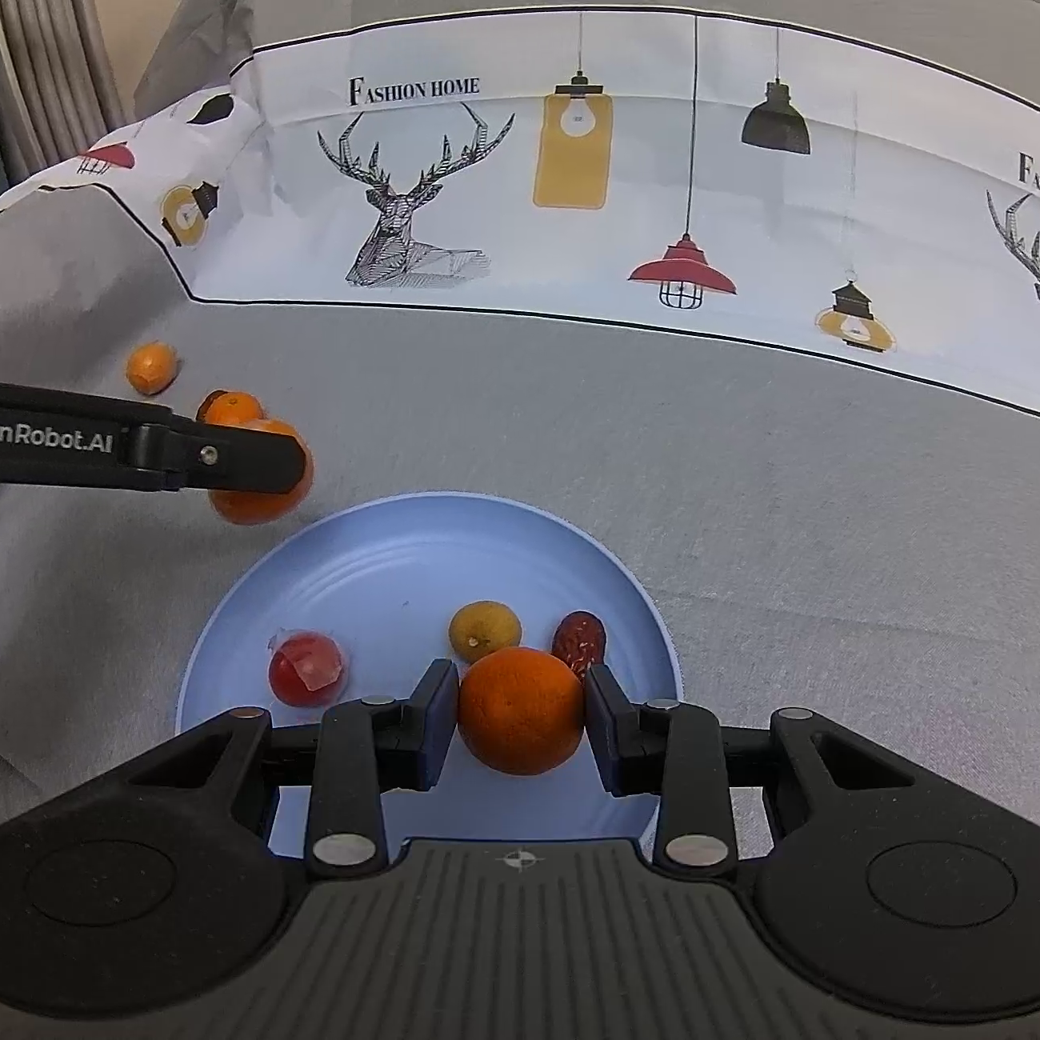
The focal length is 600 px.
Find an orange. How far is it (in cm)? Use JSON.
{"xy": [520, 713], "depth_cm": 13.1}
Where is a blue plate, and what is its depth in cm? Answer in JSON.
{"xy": [378, 575], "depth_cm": 27.4}
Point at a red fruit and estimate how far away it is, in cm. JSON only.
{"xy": [307, 666], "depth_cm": 22.7}
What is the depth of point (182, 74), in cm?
50.4
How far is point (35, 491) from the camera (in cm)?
33.3
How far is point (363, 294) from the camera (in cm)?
44.4
